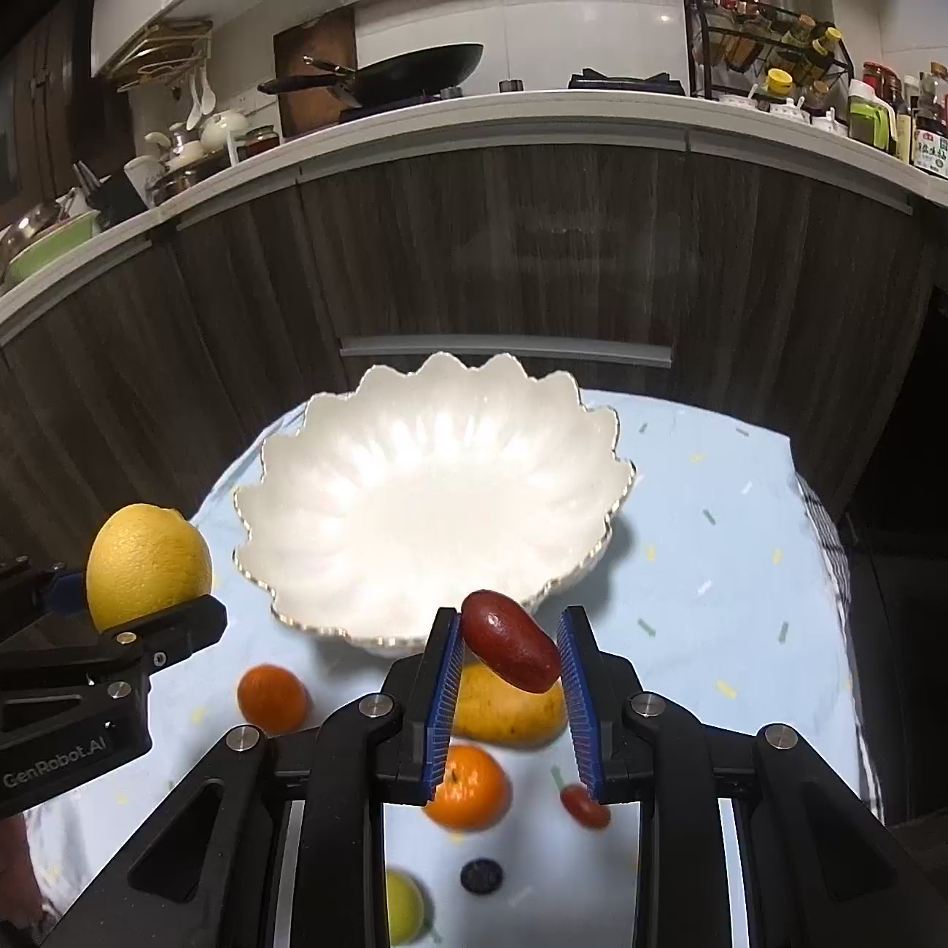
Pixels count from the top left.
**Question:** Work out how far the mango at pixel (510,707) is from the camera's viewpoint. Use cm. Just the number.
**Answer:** 21.3

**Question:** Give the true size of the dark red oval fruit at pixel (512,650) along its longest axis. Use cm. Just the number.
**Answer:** 3.3

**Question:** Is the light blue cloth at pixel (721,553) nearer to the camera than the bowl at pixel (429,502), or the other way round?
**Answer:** light blue cloth

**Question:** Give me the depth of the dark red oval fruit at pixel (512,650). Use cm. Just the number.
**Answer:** 11.1

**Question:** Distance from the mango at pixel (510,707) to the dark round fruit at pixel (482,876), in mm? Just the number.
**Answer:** 93

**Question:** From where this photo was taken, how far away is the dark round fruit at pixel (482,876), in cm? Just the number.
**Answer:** 16.3

